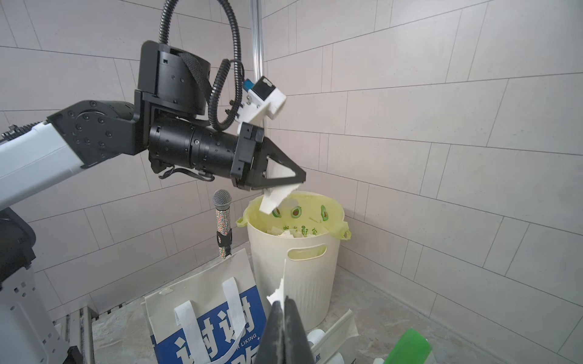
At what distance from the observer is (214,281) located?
0.40 metres

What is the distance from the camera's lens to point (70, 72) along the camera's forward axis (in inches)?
20.41

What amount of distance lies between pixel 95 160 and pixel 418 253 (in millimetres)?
721

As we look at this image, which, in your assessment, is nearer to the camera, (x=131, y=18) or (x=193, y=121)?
(x=193, y=121)

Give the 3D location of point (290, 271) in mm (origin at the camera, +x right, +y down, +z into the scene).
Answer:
(18, 167, 466)

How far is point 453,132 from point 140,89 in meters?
0.59

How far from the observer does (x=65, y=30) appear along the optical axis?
49.7 centimetres

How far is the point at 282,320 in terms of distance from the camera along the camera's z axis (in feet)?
0.26

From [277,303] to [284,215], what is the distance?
60.3 centimetres

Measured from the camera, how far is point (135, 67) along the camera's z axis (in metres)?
0.60

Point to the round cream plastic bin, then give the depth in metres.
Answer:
(296, 284), 0.483 metres

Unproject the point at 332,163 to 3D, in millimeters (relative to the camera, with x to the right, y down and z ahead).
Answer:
(173, -94, 701)

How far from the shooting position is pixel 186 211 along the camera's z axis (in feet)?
2.62

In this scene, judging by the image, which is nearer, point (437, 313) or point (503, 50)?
point (503, 50)

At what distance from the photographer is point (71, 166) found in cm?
23.3

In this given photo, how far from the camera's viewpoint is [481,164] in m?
0.44

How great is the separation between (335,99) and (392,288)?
1.941ft

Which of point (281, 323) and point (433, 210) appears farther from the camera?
point (433, 210)

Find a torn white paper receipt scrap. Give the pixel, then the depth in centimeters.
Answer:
(277, 196), 32.1 centimeters
